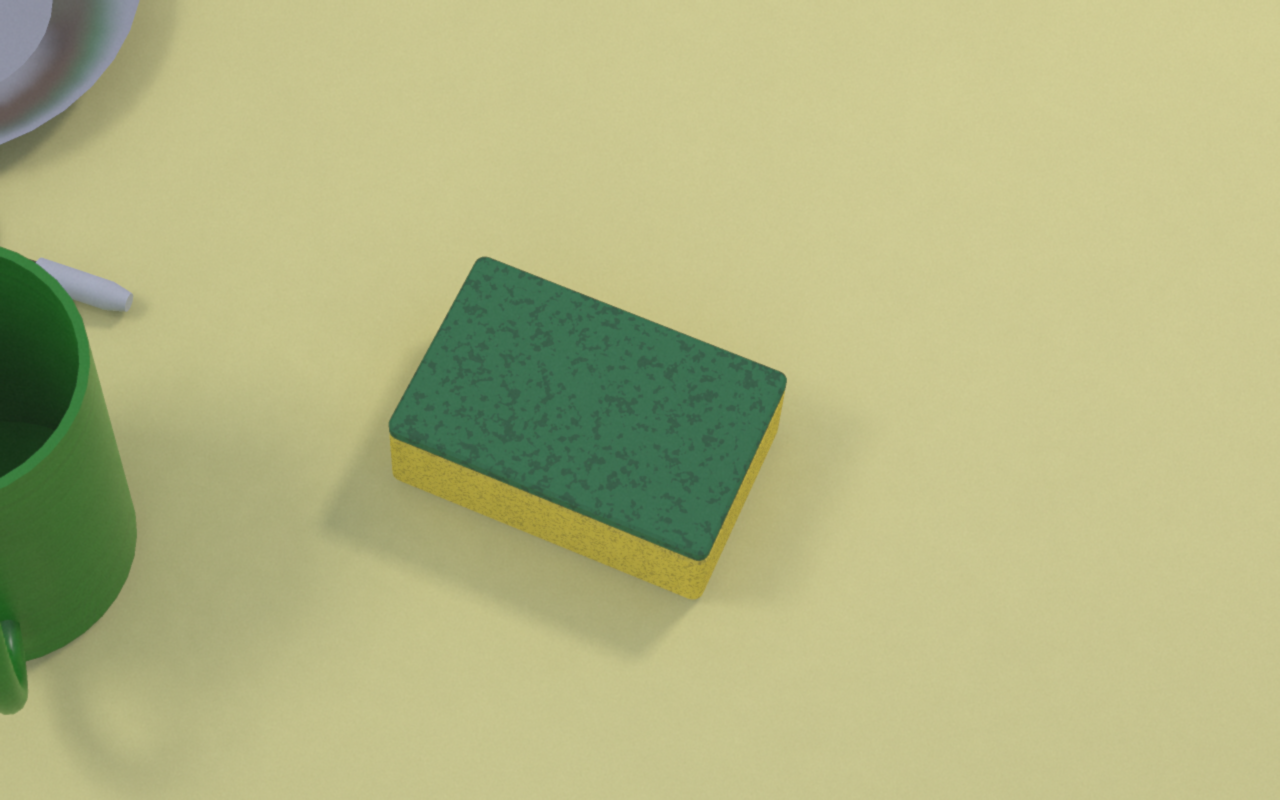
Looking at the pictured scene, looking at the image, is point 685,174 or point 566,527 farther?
point 685,174

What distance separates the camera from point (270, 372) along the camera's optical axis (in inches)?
34.70

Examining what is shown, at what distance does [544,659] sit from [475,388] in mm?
86

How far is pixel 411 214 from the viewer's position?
0.912 meters

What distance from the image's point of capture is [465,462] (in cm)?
83.1

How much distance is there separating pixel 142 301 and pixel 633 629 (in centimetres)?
19.7

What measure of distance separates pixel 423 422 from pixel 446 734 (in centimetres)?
9.5

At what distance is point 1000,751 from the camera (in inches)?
32.67

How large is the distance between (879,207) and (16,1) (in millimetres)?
304

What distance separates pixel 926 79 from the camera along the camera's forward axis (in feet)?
3.108

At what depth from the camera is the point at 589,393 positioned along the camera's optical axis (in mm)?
843

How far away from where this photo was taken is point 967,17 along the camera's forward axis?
0.961 m

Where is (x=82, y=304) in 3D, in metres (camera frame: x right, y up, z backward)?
(-0.182, 0.031, -0.890)

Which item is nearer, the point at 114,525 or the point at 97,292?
the point at 114,525

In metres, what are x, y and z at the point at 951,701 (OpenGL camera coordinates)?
(0.095, -0.092, -0.837)

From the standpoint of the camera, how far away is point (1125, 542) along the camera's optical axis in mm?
865

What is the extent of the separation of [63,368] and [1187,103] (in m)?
0.397

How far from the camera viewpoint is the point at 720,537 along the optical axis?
83.5 centimetres

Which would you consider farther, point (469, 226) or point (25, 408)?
point (469, 226)

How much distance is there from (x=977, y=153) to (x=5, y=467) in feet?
1.116

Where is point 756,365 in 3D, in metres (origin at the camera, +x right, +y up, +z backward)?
(0.036, 0.011, -0.850)
